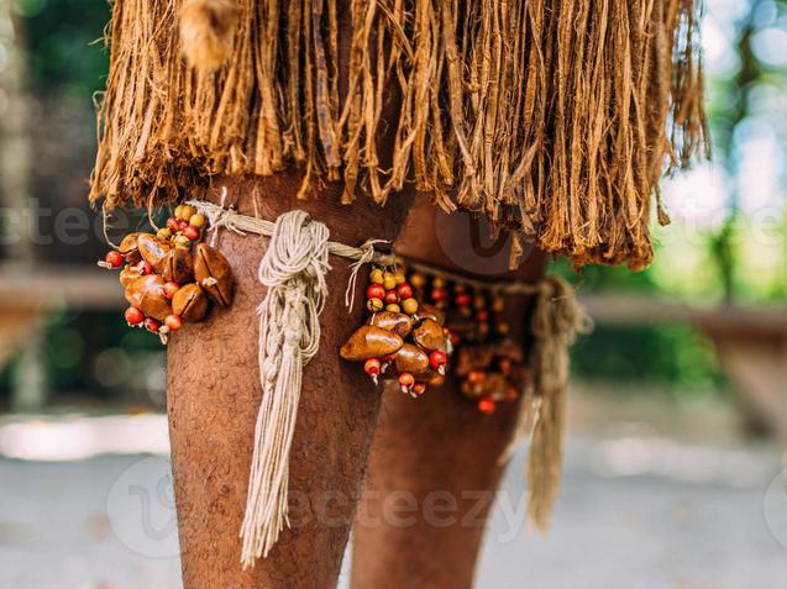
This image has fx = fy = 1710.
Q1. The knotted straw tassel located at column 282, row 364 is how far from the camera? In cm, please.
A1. 113.9 cm

